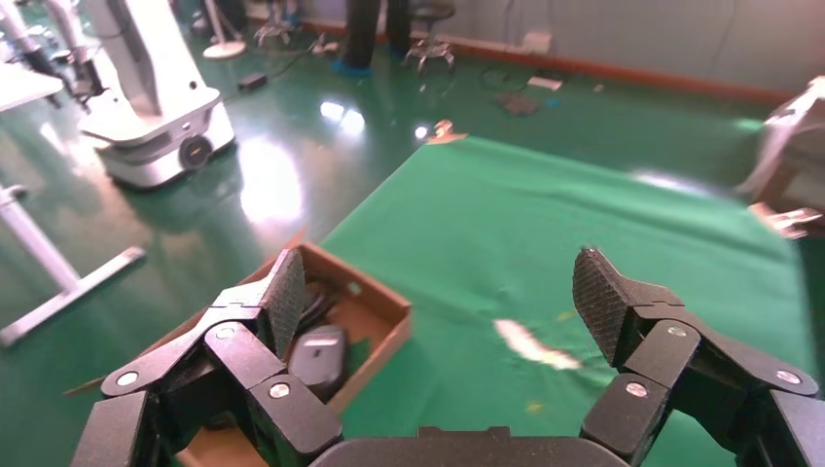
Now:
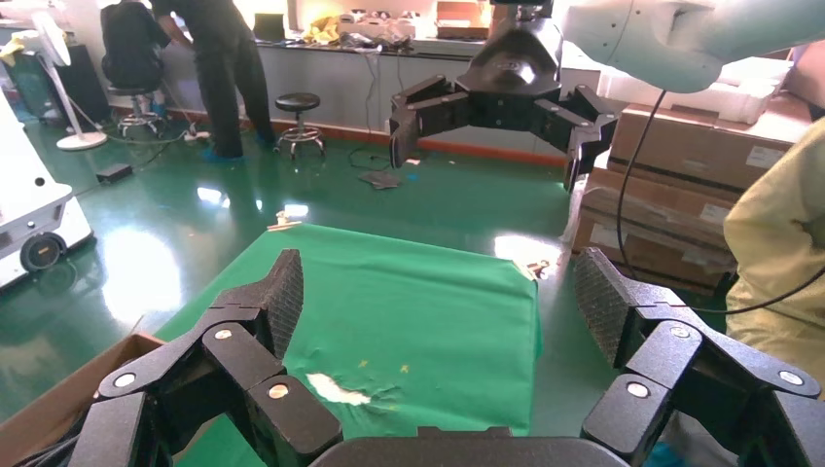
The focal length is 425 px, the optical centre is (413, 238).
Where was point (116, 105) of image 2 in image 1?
[252, 15]
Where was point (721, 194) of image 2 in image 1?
out of view
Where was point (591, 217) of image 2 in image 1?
[797, 164]
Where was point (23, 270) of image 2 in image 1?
[180, 169]
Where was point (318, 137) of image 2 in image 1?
[449, 52]
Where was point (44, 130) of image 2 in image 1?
[194, 39]
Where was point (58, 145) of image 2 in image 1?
[204, 54]
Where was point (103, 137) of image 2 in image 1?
[242, 47]
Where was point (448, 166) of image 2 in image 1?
[594, 92]
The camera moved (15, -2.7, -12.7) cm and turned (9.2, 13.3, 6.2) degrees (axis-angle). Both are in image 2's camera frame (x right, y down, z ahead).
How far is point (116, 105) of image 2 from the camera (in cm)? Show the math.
Same point in image 1: (252, 15)
Lens distortion: small
With the camera's turn undone = (252, 15) rotated by (-9.2, -13.3, -6.2) degrees = (120, 98)
Shift in y = 98 - 105 = -7 px, too small to triangulate
Estimated depth ~ 383.2 cm
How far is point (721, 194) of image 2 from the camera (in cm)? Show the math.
Same point in image 1: out of view, so can't triangulate
Estimated depth ~ 169.6 cm
